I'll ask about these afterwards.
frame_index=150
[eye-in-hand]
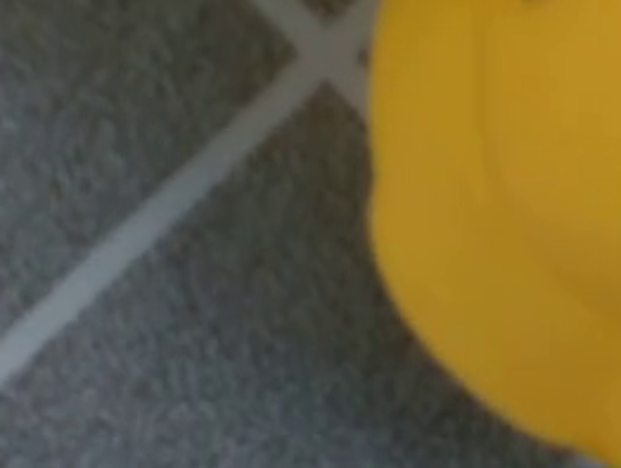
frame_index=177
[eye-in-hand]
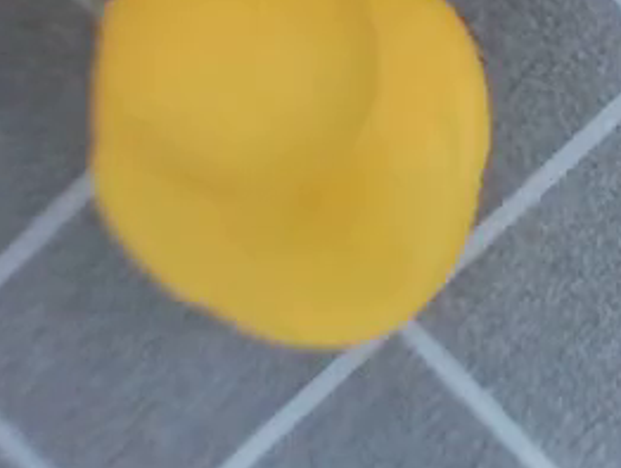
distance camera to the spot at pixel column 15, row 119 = 7.3 inches
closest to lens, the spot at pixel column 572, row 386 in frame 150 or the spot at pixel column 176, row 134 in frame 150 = the spot at pixel column 572, row 386 in frame 150
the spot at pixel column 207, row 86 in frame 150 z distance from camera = 4.3 inches
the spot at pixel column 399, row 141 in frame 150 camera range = 3.6 inches
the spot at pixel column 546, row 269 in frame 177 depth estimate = 7.3 inches
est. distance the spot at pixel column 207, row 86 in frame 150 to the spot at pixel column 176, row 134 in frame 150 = 0.2 inches
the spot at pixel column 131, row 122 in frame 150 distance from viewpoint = 4.4 inches
